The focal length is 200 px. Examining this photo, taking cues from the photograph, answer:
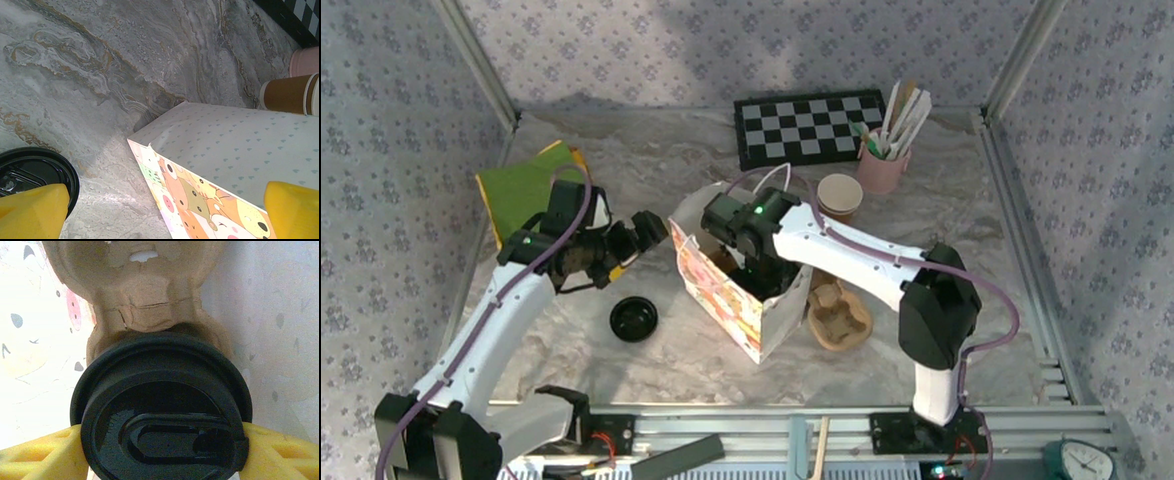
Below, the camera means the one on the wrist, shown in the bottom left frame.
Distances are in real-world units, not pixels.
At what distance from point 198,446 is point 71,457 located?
0.050 metres

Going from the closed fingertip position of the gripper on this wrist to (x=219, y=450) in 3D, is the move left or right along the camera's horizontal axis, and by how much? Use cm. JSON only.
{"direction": "right", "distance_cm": 2.4}

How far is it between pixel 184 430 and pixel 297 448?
41 mm

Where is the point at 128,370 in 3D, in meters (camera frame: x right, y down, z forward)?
(-0.012, 0.004, 0.075)

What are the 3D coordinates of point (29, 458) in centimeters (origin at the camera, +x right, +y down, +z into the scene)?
(-4.8, 3.6, 7.0)

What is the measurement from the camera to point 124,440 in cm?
7.8

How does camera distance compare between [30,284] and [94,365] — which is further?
[30,284]

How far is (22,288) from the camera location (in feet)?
0.330

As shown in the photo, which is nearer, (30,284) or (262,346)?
(30,284)

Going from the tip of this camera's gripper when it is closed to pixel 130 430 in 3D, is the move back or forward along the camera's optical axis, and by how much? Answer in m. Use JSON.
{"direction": "back", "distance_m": 0.017}

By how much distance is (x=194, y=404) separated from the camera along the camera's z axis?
76 mm

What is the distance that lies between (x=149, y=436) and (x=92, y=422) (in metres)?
0.023

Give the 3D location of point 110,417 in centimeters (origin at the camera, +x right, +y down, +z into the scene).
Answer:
(-1.9, 2.3, 7.6)

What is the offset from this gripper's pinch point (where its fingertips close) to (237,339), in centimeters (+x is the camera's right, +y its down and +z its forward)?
(5.2, -5.0, 4.0)

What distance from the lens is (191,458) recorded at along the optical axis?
83 mm

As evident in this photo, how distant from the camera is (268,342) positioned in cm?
12.4

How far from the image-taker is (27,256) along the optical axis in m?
0.104

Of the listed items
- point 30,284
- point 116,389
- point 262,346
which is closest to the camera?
point 116,389

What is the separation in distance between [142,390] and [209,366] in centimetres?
3.1

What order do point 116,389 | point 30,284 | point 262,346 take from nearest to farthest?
point 116,389 → point 30,284 → point 262,346

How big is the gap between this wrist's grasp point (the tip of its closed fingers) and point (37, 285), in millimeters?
106

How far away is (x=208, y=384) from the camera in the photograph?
73mm

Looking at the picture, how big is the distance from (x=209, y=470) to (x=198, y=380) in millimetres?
43

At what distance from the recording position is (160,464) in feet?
0.271

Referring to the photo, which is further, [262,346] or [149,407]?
[262,346]

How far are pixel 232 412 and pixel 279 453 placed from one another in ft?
0.064

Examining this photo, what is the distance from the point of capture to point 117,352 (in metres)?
0.082
